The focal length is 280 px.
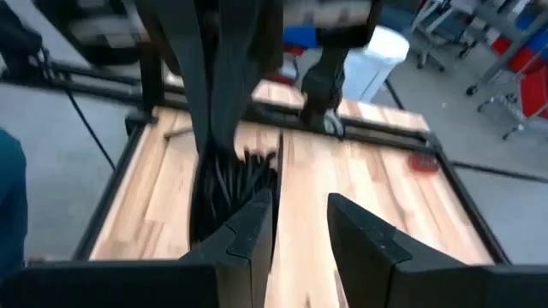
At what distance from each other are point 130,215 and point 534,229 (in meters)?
2.504

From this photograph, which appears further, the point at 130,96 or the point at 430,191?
the point at 430,191

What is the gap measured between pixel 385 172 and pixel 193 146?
1.449ft

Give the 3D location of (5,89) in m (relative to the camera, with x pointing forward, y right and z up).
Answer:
(1.481, -1.455, 0.357)

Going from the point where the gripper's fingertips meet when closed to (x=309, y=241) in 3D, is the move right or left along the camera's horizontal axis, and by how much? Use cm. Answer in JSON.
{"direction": "right", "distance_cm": 4.9}

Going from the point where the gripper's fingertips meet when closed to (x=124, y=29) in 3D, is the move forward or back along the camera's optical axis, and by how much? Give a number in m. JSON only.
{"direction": "forward", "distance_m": 0.048}

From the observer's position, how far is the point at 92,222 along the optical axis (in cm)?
41.1

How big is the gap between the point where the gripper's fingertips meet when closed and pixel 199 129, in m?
0.052

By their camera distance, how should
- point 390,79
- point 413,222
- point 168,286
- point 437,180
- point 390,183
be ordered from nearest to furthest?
1. point 168,286
2. point 413,222
3. point 390,183
4. point 437,180
5. point 390,79

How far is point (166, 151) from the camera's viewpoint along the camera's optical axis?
1.745ft

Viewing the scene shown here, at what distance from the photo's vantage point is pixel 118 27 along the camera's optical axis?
157 millimetres

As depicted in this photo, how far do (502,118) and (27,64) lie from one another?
371.2cm

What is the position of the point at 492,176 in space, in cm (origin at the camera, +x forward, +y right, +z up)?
(217.4, 172.6, -16.8)

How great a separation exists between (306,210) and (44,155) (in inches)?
54.25

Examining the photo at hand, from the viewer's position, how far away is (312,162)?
61.4cm

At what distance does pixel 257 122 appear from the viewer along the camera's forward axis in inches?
25.49

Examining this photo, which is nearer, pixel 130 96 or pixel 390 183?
pixel 130 96

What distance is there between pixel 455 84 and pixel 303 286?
3609 millimetres

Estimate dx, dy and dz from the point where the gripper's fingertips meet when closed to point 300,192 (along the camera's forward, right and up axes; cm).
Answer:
(44.1, 4.1, -5.4)

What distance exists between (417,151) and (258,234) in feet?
2.500

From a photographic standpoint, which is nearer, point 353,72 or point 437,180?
point 437,180

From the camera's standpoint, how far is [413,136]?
763 mm

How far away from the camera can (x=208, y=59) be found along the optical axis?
0.120m

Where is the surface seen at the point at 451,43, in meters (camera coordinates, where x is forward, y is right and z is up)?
(3.961, 2.550, 1.624)

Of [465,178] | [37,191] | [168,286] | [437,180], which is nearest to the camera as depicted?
[168,286]

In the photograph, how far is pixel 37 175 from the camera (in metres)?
1.215

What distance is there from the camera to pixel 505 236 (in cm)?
177.2
